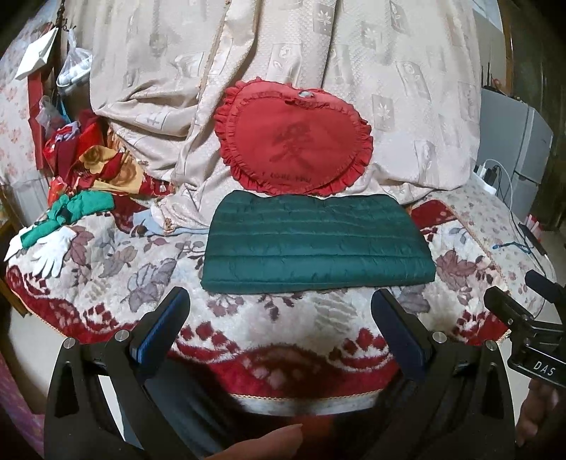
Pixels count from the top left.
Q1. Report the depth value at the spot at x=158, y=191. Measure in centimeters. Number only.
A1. 66

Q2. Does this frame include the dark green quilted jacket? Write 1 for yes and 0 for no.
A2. 1

